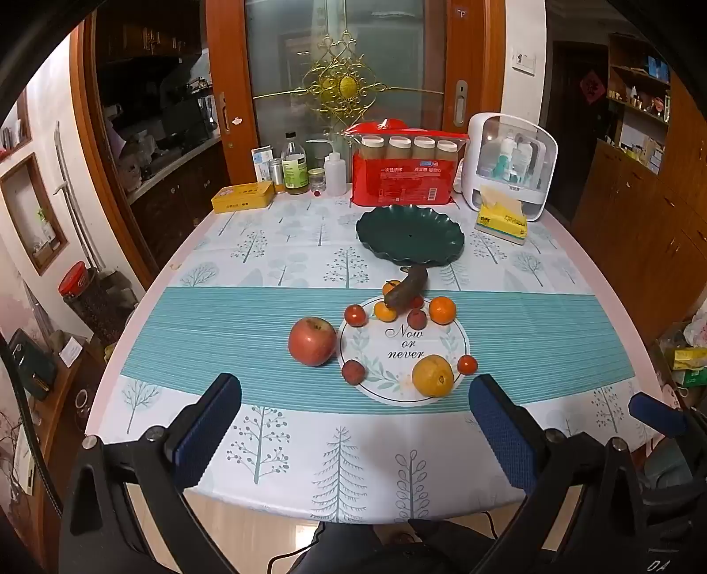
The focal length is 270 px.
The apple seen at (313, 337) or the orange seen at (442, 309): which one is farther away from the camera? The orange
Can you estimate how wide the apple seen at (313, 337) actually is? Roughly 0.063m
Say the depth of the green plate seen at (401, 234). Roughly 0.602m
